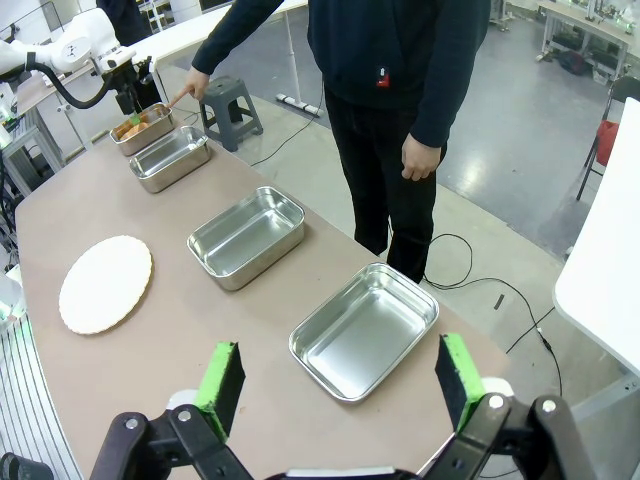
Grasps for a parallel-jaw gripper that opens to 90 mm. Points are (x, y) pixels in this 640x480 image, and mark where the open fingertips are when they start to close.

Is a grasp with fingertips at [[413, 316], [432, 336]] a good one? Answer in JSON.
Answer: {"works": false, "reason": "off_balance"}

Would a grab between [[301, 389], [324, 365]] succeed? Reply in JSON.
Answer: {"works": true}

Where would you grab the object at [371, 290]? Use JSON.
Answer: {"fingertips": [[326, 294], [365, 309]]}

